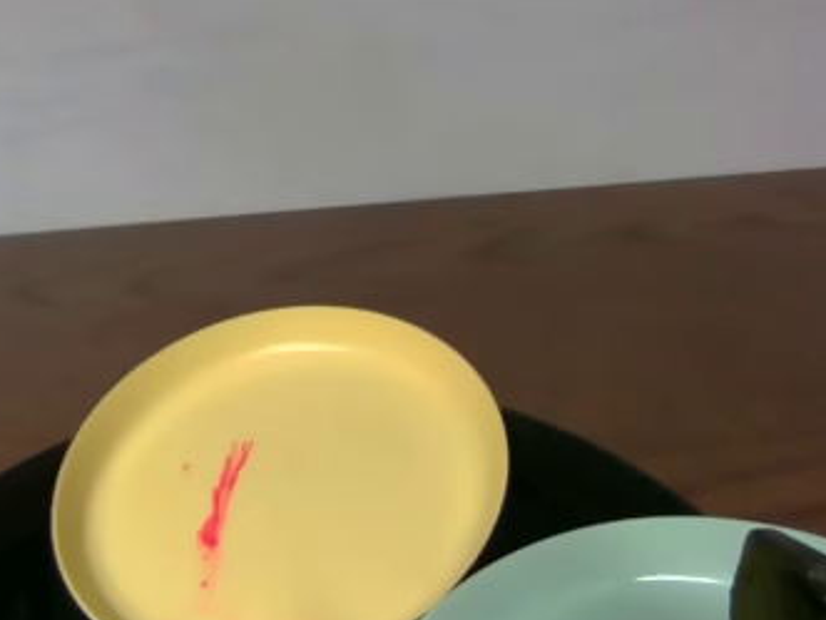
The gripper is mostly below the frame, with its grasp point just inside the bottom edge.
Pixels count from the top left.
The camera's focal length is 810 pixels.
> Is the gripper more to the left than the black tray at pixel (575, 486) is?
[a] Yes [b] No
a
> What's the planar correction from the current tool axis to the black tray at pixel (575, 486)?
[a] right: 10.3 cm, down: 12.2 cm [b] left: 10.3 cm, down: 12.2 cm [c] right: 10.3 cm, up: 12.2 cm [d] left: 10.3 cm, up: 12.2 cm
a
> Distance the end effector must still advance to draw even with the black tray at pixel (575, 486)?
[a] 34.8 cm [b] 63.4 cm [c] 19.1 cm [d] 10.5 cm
c
